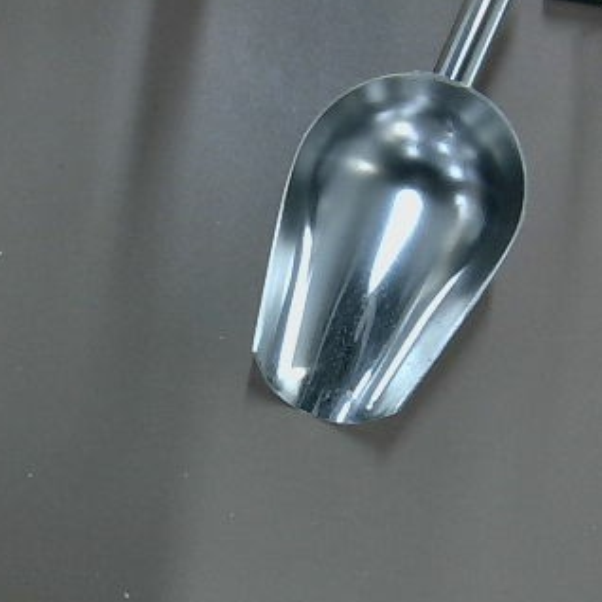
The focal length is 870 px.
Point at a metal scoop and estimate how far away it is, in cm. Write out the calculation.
Position in the image: (406, 184)
Opposite edges: (301, 145), (521, 214)
Size in the image = √((521 − 301)² + (214 − 145)²) = 231 px
True size ≈ 9.7 cm
Distance from the camera = focal length × true size ÷ size in the image = 870 × 9.7 ÷ 231 = 36.5 cm
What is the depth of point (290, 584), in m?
0.38
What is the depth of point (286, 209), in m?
0.38
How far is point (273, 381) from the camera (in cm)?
38.9
